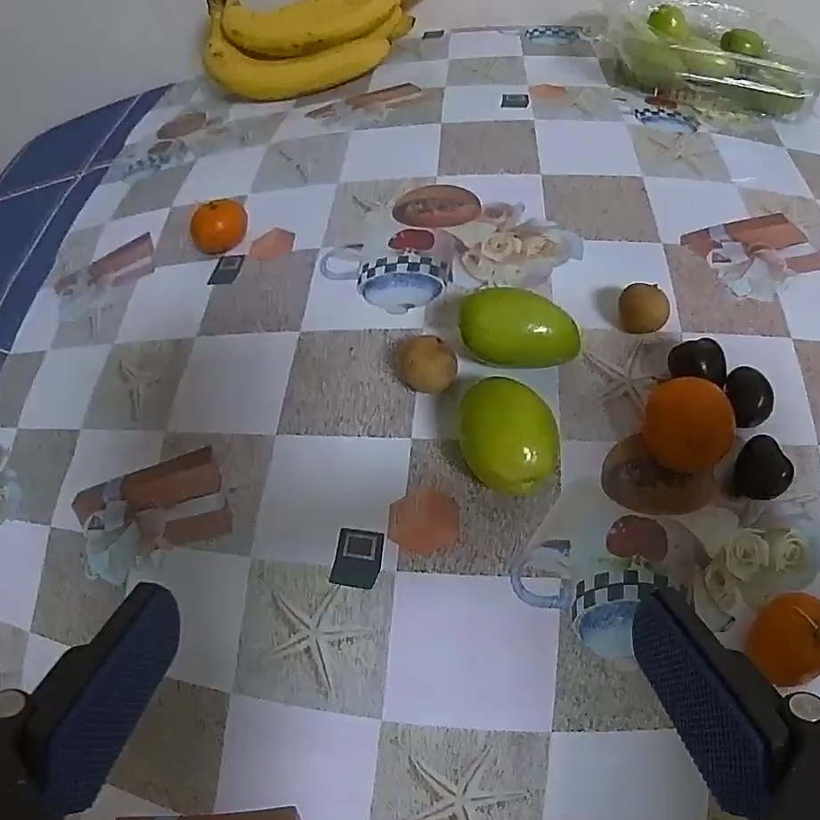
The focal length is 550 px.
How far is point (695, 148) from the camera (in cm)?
30.7
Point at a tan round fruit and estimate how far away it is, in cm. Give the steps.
Position in the image: (425, 363)
Opposite edges: (393, 365), (458, 365)
Size in pixels = 458 - 393 = 65 px
Real size: about 3.0 cm
Depth = focal length * real size / size in pixels = 550 * 3.0 / 65 = 25.4 cm
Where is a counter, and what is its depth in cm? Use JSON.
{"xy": [302, 708], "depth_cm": 20.1}
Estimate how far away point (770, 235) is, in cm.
26.6
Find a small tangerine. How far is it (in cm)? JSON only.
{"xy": [218, 223], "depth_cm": 31.2}
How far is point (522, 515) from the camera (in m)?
0.223
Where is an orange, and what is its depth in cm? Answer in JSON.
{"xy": [687, 421], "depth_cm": 19.6}
